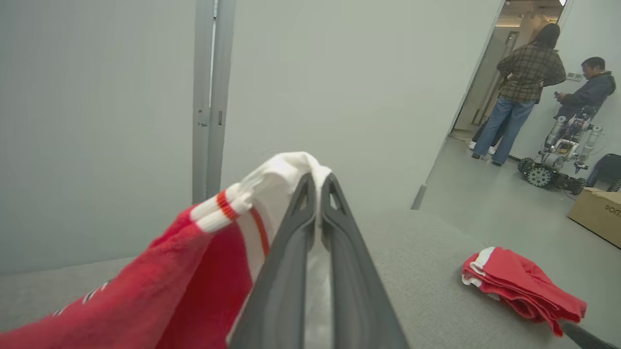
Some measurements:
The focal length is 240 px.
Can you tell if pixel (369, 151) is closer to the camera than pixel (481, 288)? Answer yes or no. No.
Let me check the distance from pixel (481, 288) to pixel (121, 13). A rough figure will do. 78 cm.
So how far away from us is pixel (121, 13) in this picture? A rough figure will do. 40 cm.
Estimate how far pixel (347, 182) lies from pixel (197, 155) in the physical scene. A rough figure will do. 52 cm.
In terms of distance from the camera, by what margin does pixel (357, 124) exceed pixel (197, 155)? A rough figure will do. 22 cm.
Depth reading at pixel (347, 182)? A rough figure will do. 87 cm.
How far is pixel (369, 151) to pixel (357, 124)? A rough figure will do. 13 cm.
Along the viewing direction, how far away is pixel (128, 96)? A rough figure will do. 45 cm.
